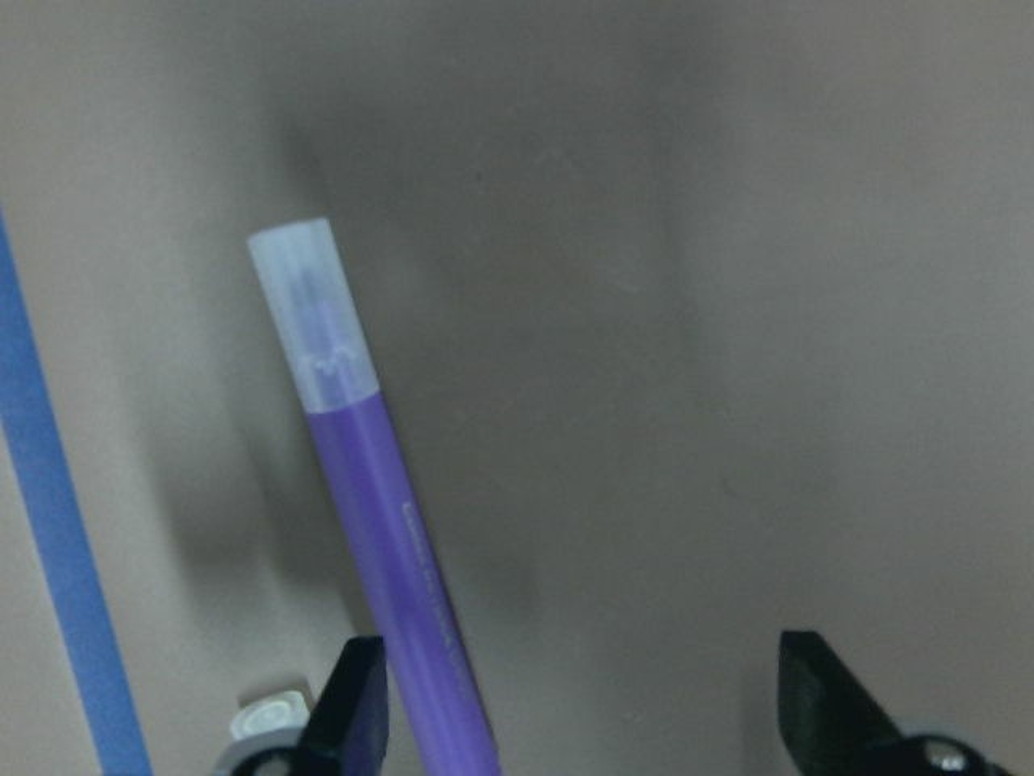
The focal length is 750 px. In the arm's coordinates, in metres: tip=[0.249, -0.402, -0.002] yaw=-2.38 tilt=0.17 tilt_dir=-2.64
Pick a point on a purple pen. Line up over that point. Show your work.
Purple pen: pixel (296, 254)
Where the gripper would land: (567, 634)
Gap right in the picture ~ -0.054 m
Gap up in the picture ~ 0.087 m
Picture right, in the arm's axes = (cos(yaw), sin(yaw)) = (cos(-2.38), sin(-2.38)) = (-0.724, -0.690)
Picture up, in the arm's axes = (-sin(yaw), cos(yaw)) = (0.690, -0.724)
Move = gap right * picture right + gap up * picture up = -0.054 * (-0.724, -0.690) + 0.087 * (0.690, -0.724) = (0.099, -0.026) m
Target = tip + move = (0.249, -0.402) + (0.099, -0.026) = (0.348, -0.428) m
Distance to move = sqrt(0.099**2 + (-0.026)**2) = 0.102 m
Lined up already (within 0.02 m)? 0.102 >= 0.02, so no
